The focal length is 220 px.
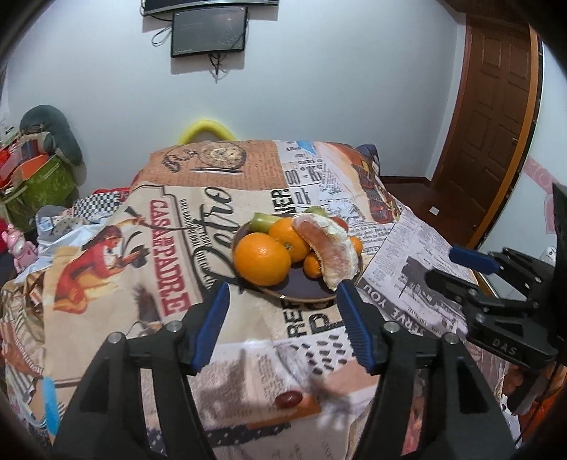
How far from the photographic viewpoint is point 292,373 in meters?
0.20

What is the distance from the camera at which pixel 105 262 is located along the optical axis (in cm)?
23.8

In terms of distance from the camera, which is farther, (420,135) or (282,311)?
(420,135)

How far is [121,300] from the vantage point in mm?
215

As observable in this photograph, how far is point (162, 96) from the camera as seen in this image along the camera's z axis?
2.991 ft

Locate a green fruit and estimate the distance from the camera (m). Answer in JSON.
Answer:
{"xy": [262, 222], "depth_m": 0.320}

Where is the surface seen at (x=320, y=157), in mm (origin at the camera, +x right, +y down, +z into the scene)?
(99, -189, 561)

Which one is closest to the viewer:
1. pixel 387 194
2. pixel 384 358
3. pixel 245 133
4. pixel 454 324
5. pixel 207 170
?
pixel 384 358

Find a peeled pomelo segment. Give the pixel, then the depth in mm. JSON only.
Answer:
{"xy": [328, 251], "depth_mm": 259}

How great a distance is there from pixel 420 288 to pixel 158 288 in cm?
38.6

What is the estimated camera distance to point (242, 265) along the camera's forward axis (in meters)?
0.23

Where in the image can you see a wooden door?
(489, 124)

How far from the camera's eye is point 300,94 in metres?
1.15

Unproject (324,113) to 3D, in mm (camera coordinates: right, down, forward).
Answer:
(263, -753, 1274)

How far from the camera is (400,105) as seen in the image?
133.9 cm

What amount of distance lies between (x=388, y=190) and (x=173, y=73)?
1.84m

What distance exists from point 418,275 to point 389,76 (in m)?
1.54

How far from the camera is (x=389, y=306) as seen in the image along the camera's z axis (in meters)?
0.28

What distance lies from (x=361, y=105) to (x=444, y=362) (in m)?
1.61

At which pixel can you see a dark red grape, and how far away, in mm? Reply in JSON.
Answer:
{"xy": [289, 399], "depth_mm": 165}

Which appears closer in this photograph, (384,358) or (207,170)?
(384,358)

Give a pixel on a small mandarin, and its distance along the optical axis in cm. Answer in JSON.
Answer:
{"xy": [312, 265], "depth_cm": 27.8}

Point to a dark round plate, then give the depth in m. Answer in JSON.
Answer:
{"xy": [301, 292], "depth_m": 0.263}
